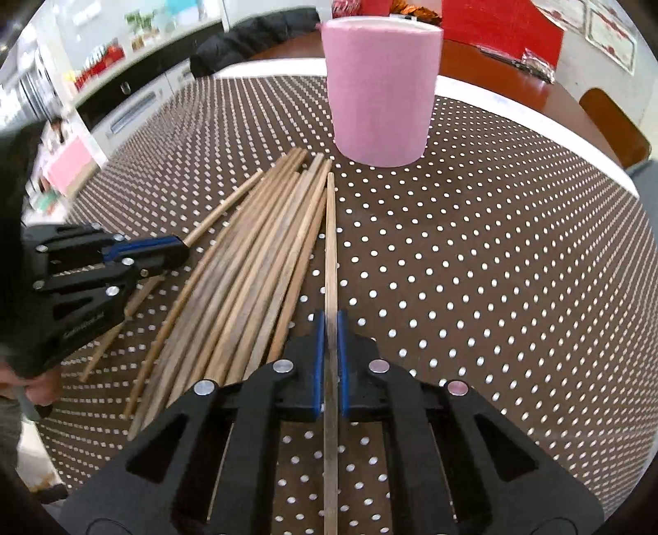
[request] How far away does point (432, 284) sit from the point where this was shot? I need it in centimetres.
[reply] 13.6
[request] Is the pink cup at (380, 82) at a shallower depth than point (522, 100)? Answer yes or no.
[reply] yes
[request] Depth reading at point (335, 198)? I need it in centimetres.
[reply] 17.5
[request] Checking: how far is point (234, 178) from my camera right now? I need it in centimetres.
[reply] 19.9
